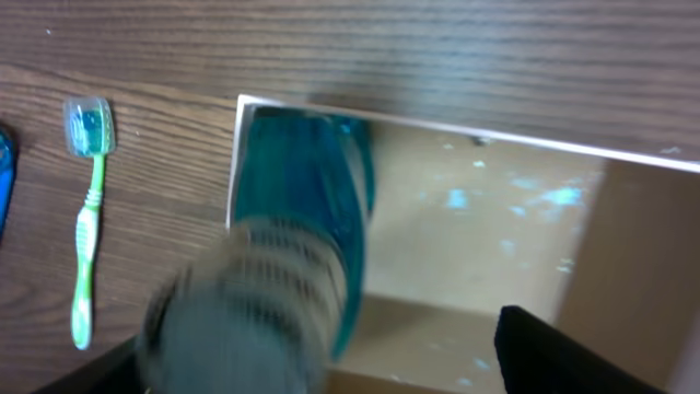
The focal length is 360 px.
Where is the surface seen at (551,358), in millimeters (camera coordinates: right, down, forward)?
(40, 32, 68)

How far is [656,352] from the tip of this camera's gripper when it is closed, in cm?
14.6

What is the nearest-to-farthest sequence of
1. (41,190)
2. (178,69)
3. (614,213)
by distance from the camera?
(614,213) → (178,69) → (41,190)

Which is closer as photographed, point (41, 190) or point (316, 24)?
point (316, 24)

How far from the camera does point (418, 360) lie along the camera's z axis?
0.811 ft

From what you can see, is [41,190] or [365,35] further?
[41,190]

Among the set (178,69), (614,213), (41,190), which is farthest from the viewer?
(41,190)

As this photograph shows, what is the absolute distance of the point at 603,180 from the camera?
0.211m

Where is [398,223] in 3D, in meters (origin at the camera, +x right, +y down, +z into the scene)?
(0.033, 0.018, 0.228)

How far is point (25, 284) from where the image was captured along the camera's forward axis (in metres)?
0.266

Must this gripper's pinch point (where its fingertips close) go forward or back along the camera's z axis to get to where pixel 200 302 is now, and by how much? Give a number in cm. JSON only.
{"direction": "back", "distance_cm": 4.1}

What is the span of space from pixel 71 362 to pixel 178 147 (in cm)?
20.1

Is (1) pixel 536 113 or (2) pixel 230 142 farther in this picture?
(2) pixel 230 142

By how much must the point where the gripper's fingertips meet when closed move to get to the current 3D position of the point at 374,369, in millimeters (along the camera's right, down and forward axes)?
(20, 89, 157)

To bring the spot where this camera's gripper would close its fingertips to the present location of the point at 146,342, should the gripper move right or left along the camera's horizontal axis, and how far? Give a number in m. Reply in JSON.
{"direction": "left", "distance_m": 0.034}

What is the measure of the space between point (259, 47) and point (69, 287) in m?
0.227

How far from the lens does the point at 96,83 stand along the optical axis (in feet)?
0.750

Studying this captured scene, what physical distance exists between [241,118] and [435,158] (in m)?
0.132

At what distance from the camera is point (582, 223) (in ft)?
0.713

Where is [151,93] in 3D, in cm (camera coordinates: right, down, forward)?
(-12.6, -6.6, 22.7)

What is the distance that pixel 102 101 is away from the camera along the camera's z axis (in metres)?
0.225

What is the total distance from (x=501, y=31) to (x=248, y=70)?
5.92 inches

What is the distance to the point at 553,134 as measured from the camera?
8.24 inches

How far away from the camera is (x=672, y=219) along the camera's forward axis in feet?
0.507

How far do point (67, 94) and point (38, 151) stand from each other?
0.154 ft

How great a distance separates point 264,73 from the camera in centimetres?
21.8

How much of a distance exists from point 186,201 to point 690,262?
0.267 meters
